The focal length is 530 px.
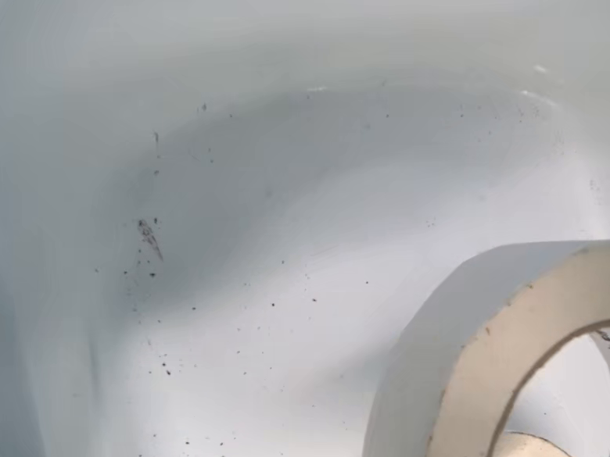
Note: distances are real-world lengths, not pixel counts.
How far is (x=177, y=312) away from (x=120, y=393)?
3.6 centimetres

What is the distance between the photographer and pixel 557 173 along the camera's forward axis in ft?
0.954

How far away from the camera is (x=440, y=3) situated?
25.5 cm

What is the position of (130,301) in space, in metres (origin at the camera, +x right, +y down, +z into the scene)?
(-0.067, 0.030, 0.242)

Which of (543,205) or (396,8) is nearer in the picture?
(396,8)

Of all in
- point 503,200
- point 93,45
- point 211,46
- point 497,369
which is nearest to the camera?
point 497,369

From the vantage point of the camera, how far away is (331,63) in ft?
0.906

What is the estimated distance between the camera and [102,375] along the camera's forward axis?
0.233m

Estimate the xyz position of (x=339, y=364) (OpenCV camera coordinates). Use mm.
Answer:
(17, 60, 247)

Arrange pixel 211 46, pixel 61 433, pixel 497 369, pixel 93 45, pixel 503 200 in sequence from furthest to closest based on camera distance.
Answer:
pixel 503 200 → pixel 211 46 → pixel 93 45 → pixel 61 433 → pixel 497 369

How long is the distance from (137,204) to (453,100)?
0.163 metres

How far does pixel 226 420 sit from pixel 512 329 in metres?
0.156

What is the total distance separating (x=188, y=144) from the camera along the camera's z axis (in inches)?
10.27

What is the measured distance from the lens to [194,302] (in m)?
0.245

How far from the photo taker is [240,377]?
0.787 feet

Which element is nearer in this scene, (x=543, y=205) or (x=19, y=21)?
(x=19, y=21)

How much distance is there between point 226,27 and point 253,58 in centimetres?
2.6

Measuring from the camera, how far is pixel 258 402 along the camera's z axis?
0.238 meters

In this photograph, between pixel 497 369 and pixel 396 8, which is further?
pixel 396 8

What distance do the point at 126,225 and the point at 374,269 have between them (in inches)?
4.18

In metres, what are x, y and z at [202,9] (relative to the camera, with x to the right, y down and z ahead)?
(-0.032, -0.071, 0.217)

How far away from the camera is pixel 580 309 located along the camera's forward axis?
109mm

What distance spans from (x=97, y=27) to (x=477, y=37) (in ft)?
0.589
